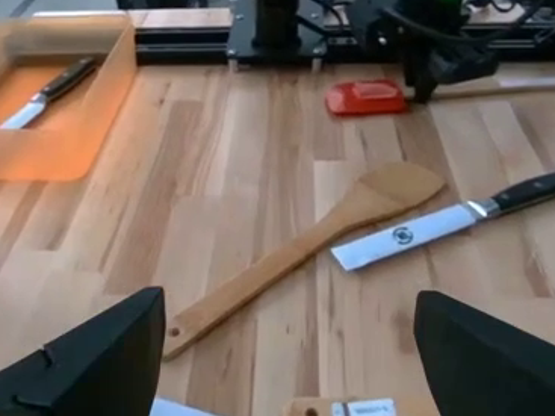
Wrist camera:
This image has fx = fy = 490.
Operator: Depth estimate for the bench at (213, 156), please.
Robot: 52.5 cm
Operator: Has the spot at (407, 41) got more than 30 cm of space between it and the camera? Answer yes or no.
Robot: Yes
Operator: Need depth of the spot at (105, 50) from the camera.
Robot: 67.3 cm
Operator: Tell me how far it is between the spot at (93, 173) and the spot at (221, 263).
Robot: 19.3 cm
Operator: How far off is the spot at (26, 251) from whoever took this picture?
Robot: 42.6 cm
